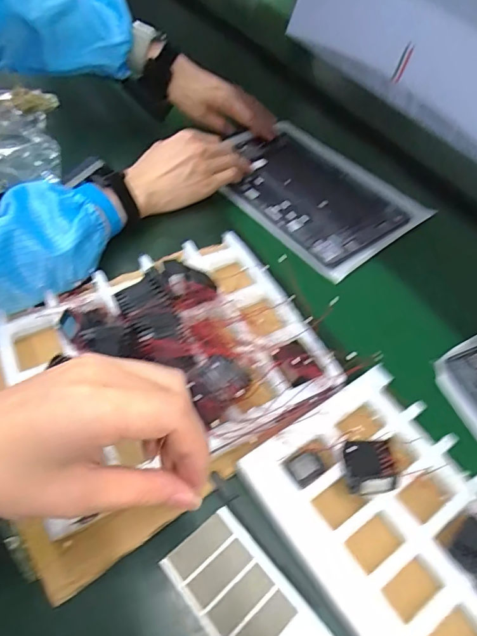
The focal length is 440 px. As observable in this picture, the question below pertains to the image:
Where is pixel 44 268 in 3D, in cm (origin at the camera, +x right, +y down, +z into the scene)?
(-17.8, -4.6, 40.3)

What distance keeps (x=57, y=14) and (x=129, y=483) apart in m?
0.573

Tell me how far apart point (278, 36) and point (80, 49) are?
27.76 inches

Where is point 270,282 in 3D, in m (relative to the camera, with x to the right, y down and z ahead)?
(0.032, -0.035, 0.441)

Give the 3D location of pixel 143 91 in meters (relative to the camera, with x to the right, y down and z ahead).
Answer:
(-0.135, -0.324, 0.628)

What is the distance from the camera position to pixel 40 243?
0.399m

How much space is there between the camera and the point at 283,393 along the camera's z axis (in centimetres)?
36.2

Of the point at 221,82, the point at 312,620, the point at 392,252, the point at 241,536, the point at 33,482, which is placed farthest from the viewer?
the point at 221,82

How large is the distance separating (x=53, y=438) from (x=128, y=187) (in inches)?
13.81

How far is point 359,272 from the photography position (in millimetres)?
513

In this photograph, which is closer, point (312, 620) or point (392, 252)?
point (312, 620)

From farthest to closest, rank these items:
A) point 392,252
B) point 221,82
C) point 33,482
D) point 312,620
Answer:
point 221,82, point 392,252, point 312,620, point 33,482

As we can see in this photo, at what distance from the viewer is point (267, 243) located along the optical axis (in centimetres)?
52.0

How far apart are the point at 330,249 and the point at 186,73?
0.974 feet

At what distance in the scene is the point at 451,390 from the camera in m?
0.428

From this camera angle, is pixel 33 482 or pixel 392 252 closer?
pixel 33 482

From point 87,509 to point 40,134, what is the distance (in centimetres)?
54.6

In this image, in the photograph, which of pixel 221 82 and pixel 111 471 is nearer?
pixel 111 471

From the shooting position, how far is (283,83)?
67.4 centimetres

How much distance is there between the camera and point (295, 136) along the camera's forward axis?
65.3 centimetres

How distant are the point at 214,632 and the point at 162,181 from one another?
43.1 centimetres

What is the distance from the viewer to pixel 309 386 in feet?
1.206

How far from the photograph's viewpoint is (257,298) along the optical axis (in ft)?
1.432
